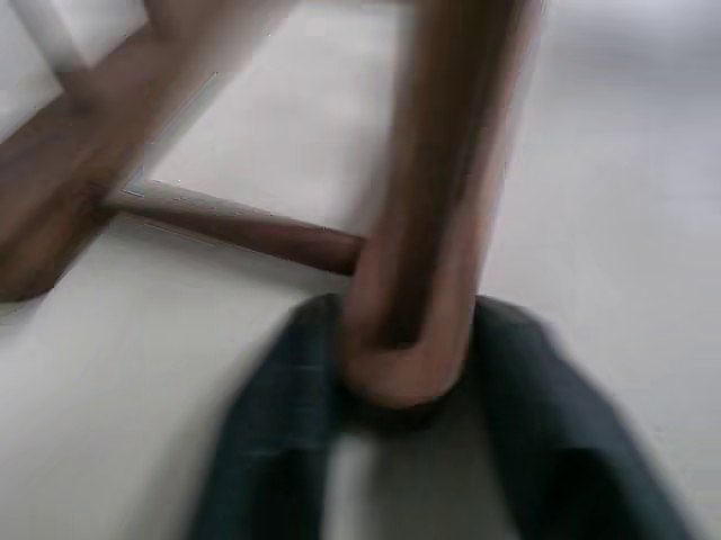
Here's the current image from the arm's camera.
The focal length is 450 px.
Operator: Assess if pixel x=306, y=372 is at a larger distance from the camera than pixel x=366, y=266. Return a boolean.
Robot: False
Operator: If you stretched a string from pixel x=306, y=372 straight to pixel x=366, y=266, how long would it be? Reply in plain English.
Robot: A straight line from pixel x=306, y=372 to pixel x=366, y=266 would be 29 millimetres long.
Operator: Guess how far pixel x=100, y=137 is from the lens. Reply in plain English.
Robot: The z-distance from the camera to pixel x=100, y=137 is 119 millimetres.
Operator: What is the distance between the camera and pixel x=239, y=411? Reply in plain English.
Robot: In camera coordinates, pixel x=239, y=411 has a depth of 65 millimetres.
